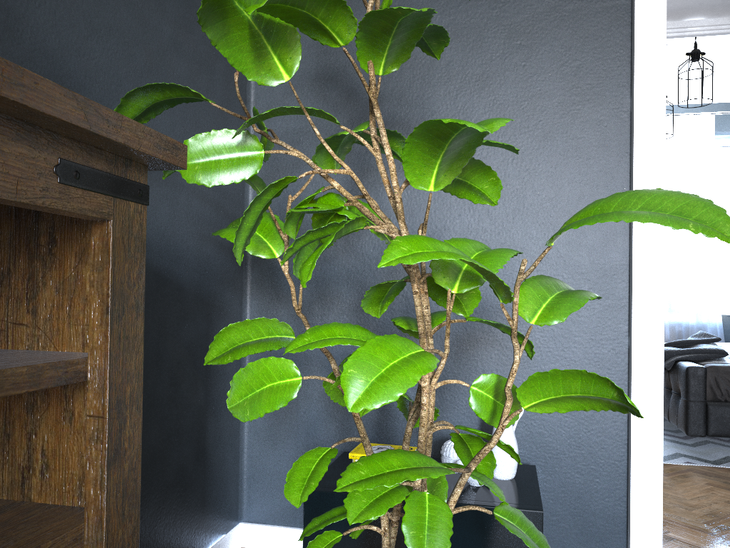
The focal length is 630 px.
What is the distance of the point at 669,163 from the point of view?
6.27 m

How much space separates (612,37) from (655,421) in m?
1.28

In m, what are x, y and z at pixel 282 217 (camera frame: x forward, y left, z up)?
(2.36, 0.31, 0.25)

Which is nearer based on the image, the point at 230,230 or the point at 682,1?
the point at 230,230

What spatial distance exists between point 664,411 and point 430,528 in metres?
3.62

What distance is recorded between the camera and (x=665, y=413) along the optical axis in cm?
410

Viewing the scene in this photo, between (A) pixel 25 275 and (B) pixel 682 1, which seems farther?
(B) pixel 682 1

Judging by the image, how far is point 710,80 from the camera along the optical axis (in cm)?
592

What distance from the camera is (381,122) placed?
118cm

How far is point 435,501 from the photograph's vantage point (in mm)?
1070

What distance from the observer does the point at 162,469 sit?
1829 millimetres

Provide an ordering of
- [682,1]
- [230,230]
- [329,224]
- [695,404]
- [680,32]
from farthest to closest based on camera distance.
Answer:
[695,404], [680,32], [682,1], [230,230], [329,224]

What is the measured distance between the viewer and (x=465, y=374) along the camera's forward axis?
2.21 metres

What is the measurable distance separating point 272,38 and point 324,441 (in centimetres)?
158

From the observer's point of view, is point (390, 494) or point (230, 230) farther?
point (230, 230)

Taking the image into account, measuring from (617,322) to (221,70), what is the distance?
159cm

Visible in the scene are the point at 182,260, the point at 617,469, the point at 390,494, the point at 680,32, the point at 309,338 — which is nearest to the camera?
the point at 390,494

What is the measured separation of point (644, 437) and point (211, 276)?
151cm

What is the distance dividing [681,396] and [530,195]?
2253mm

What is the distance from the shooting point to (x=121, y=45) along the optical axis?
161 centimetres

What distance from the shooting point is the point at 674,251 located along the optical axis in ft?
20.6

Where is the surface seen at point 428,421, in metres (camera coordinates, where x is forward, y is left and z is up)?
(1.13, -0.11, -0.25)

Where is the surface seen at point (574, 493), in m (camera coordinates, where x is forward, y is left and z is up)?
(2.12, -0.70, -0.70)
